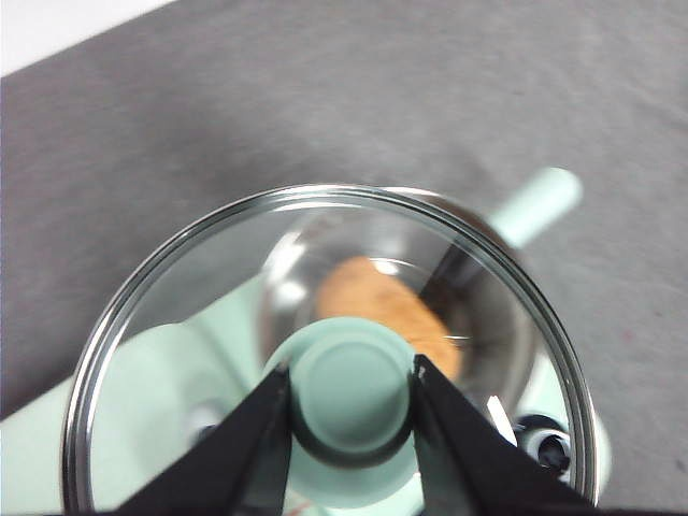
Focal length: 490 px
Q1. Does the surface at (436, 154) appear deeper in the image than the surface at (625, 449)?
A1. Yep

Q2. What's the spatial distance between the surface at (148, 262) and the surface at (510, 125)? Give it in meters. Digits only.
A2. 0.420

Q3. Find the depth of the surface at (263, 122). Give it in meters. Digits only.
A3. 0.459

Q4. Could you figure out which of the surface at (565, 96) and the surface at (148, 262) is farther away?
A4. surface at (565, 96)

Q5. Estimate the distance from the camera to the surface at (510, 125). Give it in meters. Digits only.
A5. 0.485

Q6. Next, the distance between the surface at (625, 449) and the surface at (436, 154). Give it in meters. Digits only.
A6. 0.295

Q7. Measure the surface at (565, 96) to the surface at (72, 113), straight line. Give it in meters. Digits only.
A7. 0.478

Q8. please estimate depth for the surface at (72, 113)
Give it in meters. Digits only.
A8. 0.444

